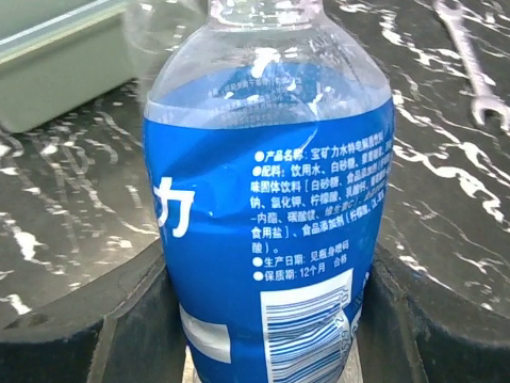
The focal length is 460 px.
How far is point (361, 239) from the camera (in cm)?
9.8
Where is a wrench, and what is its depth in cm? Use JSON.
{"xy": [489, 106], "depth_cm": 53.9}
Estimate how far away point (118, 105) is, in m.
0.488
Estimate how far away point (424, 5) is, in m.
0.633
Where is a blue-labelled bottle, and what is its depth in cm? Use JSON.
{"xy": [269, 127], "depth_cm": 8.5}
